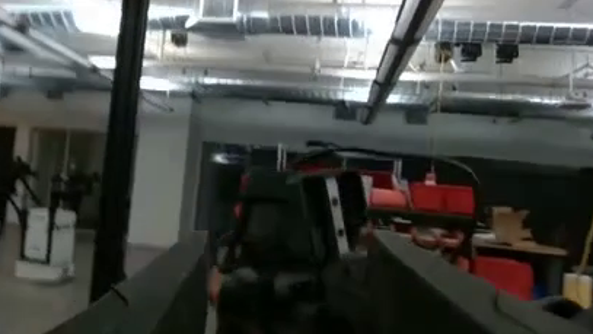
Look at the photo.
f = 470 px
[request] Find out if point <139, 219> is farther than 8ft from the camera
Answer yes or no.
[reply] yes
[request] is point <327, 276> behind point <513, 290> depth-wise
Answer yes or no.
[reply] no
[request] Is point <303, 325> nearer to the point the photo was taken from than point <178, 111>? Answer yes or no.
[reply] yes
